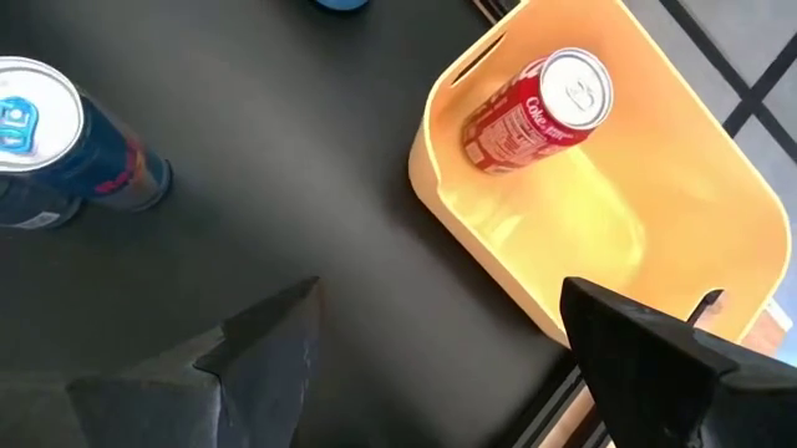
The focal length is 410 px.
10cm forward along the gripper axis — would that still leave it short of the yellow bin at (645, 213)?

Yes

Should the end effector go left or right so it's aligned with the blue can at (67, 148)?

left

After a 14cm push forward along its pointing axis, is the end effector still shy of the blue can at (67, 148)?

No

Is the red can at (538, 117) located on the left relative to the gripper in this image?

No

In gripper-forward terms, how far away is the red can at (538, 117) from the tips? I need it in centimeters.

17.3

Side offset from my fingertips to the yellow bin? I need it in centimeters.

right 22.0

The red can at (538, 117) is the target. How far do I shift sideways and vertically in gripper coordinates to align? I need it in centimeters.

right 7.6, then up 2.9

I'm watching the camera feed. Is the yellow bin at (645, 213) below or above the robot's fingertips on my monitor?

Above

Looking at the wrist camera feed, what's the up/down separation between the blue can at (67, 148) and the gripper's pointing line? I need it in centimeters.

up 2.4

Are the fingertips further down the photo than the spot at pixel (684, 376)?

No

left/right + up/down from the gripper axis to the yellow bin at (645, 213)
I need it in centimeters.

right 22.0, then down 7.0

